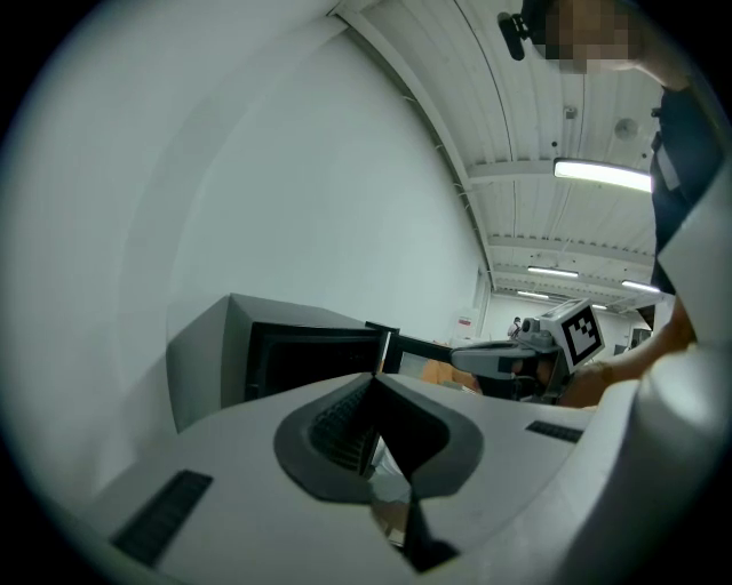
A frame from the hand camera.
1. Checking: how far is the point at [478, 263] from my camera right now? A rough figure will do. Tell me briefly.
Close to 3.2 meters.
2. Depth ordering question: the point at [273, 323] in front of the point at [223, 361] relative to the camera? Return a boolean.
True
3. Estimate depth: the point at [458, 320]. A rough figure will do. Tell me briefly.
Roughly 2.4 meters.
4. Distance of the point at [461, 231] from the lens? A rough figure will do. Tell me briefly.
Its depth is about 2.1 meters.
